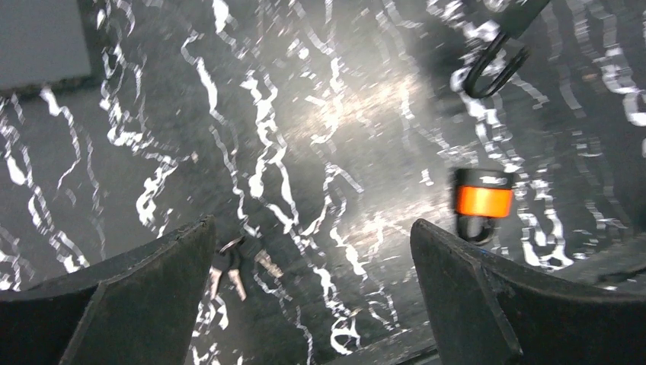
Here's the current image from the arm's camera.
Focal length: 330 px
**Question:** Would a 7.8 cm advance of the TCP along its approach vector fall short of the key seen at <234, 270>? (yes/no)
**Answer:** No

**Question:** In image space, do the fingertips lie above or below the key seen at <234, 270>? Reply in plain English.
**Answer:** In the picture, the fingertips are above the key seen at <234, 270>.

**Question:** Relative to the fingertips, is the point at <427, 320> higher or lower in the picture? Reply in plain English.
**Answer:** The point at <427, 320> is lower in the picture.

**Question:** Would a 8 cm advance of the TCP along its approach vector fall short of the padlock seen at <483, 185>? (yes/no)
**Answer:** Yes

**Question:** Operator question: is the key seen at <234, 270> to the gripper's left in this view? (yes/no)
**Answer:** Yes

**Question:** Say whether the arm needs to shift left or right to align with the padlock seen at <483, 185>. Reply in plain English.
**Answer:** From the hand's current position, the padlock seen at <483, 185> is to the right.

